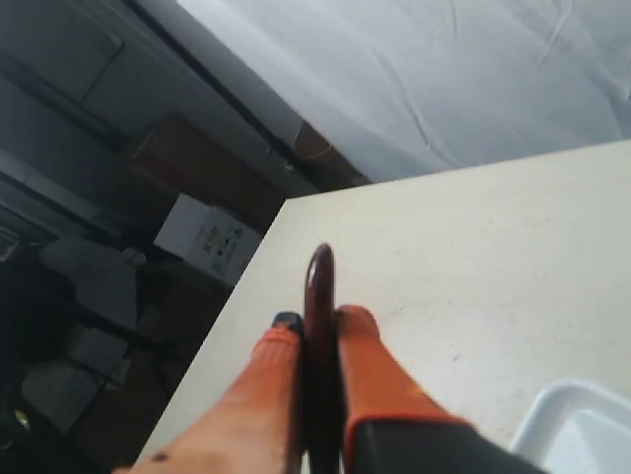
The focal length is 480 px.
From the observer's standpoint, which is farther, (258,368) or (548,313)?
(548,313)

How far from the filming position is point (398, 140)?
83.7 centimetres

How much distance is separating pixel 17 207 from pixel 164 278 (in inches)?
34.49

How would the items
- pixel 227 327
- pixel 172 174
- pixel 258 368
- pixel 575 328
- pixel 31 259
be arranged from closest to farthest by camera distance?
1. pixel 258 368
2. pixel 575 328
3. pixel 227 327
4. pixel 31 259
5. pixel 172 174

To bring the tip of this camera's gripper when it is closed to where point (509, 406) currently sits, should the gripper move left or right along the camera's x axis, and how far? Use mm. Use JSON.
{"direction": "right", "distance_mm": 146}

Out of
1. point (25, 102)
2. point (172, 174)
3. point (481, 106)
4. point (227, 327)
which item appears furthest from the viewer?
point (25, 102)

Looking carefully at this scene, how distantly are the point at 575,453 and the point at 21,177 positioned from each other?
7.922ft

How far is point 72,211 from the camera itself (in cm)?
231.3

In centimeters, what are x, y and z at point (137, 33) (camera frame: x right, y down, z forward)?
(-57.0, -59.4, 158.2)

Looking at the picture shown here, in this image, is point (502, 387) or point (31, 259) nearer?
point (502, 387)

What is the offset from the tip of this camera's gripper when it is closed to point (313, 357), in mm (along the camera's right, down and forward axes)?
(-2, -4, -17)

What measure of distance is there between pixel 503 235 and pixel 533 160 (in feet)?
0.320

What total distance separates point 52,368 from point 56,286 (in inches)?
11.15

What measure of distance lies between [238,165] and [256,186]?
0.372 ft

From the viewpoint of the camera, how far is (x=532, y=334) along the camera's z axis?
39.6 cm

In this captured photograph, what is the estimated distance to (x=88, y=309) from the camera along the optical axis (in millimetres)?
1512

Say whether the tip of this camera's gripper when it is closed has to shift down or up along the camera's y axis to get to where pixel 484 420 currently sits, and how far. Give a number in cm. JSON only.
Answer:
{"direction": "down", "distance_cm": 12.3}

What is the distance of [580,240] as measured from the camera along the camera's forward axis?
0.418 metres

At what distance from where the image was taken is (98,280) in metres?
1.629

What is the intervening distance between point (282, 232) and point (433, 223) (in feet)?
1.205

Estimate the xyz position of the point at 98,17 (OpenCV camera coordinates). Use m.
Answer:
(-0.705, -0.653, 1.601)

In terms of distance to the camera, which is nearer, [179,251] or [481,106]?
[481,106]

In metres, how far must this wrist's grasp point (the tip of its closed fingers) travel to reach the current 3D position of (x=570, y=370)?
0.309

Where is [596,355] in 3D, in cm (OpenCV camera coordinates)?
(20.1, 9.8, 34.9)

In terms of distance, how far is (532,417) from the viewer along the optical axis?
342 mm

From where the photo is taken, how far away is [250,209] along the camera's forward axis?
1.935 metres

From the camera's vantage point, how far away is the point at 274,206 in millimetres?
2003
